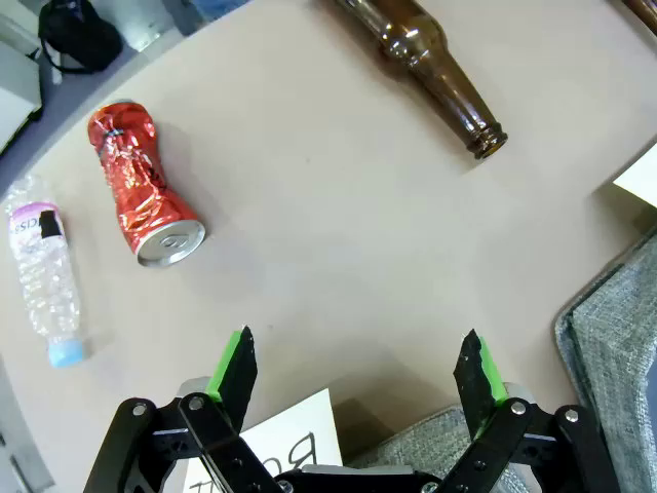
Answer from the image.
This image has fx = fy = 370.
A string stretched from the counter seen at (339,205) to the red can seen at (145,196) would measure 13.1 cm.
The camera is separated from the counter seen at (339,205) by 24.7 cm.
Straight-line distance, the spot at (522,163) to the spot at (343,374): 18.9 cm.
